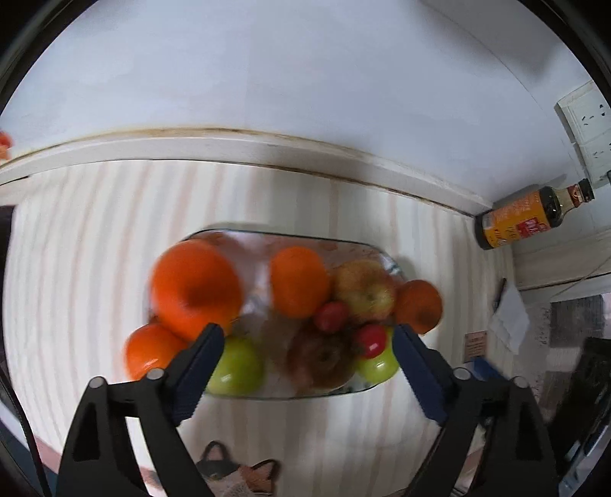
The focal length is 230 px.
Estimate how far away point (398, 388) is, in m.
0.250
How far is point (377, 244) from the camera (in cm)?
27.8
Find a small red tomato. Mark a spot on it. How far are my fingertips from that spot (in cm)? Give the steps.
Where the fingertips would meet: at (306, 321), depth: about 13.1 cm
Small red tomato: at (332, 314), depth: about 17.9 cm
Ahead = object depth - fingertip depth = 17.9 - 13.1 = 4.8 cm
Right of the fingertips: about 2.0 cm
Down from the fingertips: about 0.8 cm
Total distance = sqrt(ahead^2 + right^2 + down^2) = sqrt(4.8^2 + 2.0^2 + 0.8^2) = 5.3 cm
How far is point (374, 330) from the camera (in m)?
0.180
